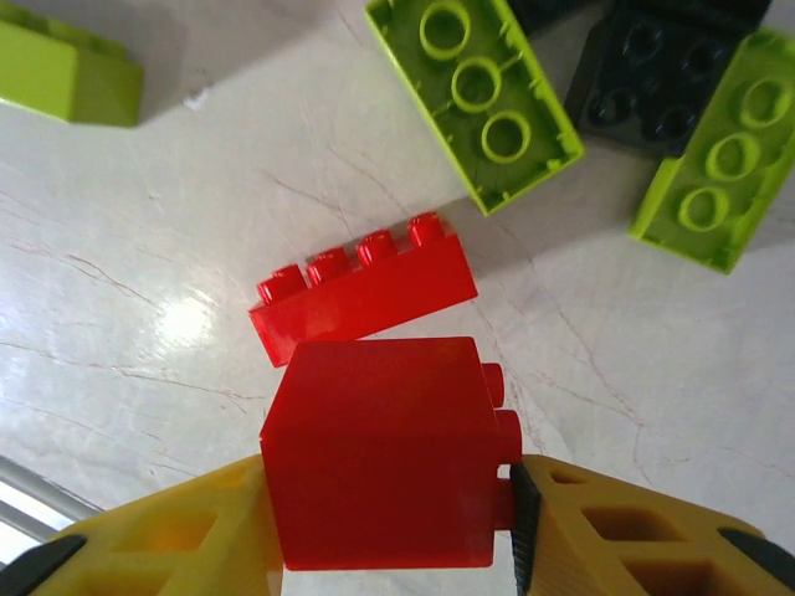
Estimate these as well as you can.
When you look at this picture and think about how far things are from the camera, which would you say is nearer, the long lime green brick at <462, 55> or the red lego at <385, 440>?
red lego
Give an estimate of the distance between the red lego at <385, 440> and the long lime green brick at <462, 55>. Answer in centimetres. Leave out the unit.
10.4
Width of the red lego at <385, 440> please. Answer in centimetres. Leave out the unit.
4.3
